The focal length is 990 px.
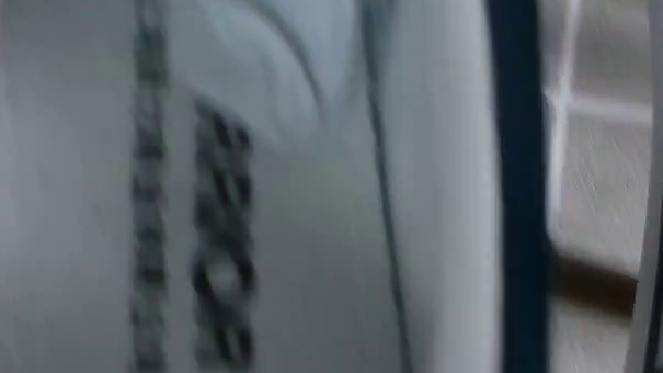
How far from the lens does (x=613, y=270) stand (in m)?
0.242

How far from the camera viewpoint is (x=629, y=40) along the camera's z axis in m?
0.259

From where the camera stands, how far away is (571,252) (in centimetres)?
24.2

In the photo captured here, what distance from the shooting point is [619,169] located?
0.249m

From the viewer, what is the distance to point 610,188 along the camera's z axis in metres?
0.247

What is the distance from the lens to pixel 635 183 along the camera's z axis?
0.249 m

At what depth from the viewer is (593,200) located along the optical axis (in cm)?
24.5

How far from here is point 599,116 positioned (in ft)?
0.825

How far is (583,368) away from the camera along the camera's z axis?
23.5cm

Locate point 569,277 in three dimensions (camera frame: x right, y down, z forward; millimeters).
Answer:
(57, 22, 240)
